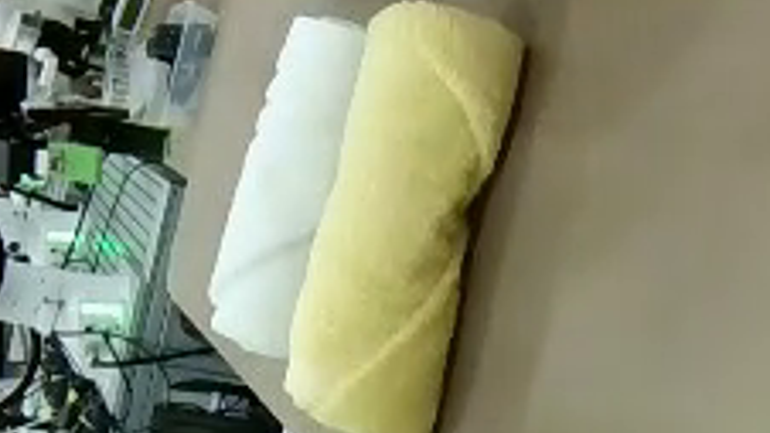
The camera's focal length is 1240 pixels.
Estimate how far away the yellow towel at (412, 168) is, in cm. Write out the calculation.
Real span ~ 21.0 cm
Edge pixels: (349, 431), (451, 7)
Span in the image = sqrt((451 - 349)**2 + (431 - 7)**2) = 436 px
Distance from the camera = focal length * real span / span in the image = 1240 * 21.0 / 436 = 59.7 cm
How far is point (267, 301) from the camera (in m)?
0.73
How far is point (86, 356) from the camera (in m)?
2.10
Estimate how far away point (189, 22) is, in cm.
229.7
